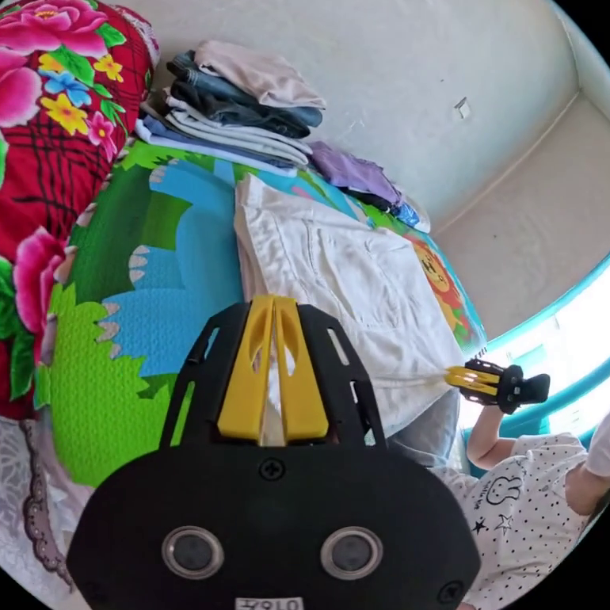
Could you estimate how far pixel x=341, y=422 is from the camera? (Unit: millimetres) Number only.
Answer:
65
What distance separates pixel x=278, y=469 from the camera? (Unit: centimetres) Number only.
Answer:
4.9
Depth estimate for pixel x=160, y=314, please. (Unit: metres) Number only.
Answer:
0.232
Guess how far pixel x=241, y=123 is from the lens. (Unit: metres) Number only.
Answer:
0.428
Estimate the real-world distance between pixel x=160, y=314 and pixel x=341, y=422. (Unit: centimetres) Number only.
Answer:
25.0
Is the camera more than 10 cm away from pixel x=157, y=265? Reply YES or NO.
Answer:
YES
